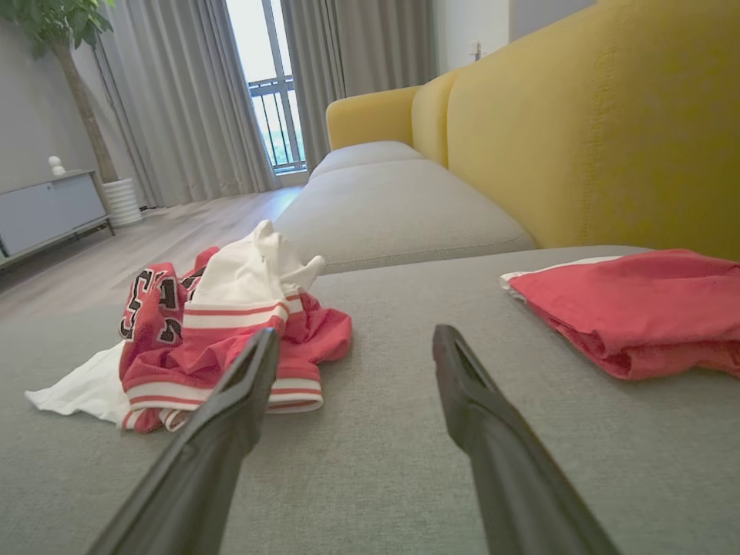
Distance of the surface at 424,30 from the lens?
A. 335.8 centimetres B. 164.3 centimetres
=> A.
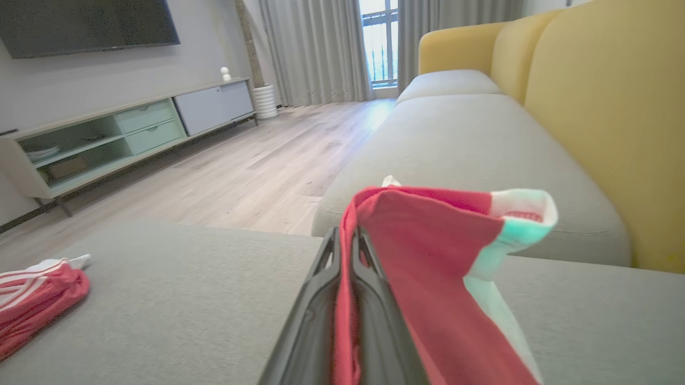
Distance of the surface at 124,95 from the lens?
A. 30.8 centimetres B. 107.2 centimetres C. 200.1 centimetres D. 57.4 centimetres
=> C.
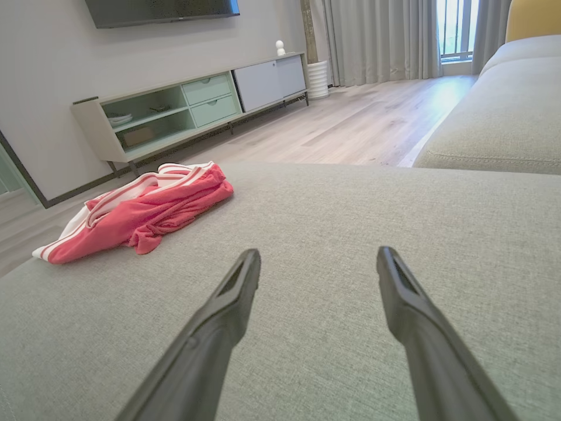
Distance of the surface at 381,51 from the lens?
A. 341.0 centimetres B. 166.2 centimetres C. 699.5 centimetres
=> A.
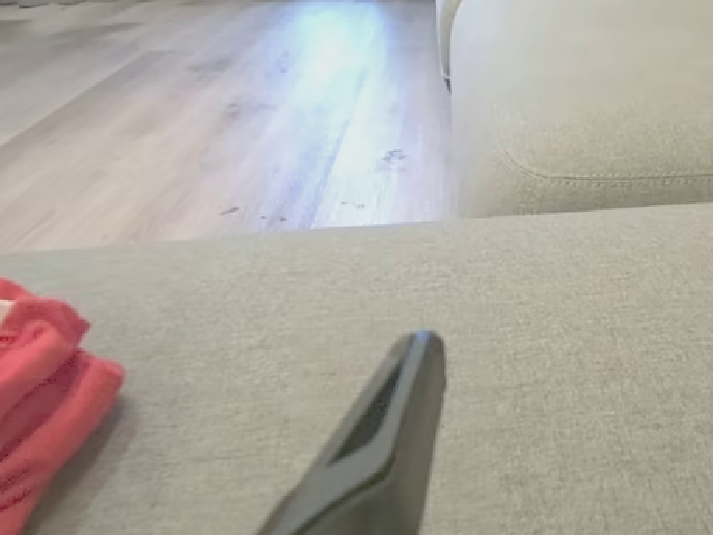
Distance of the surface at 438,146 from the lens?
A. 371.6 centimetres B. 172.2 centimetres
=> B.
